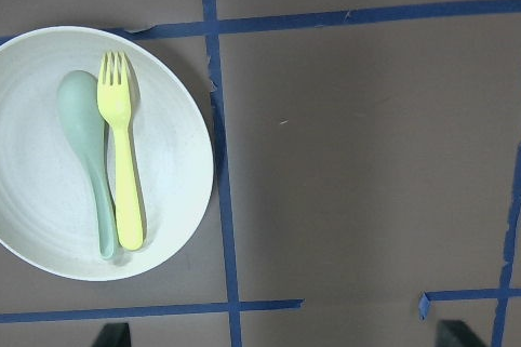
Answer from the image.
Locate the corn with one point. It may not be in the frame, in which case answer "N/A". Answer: N/A
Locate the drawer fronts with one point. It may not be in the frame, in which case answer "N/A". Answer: N/A
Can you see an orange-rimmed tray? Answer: no
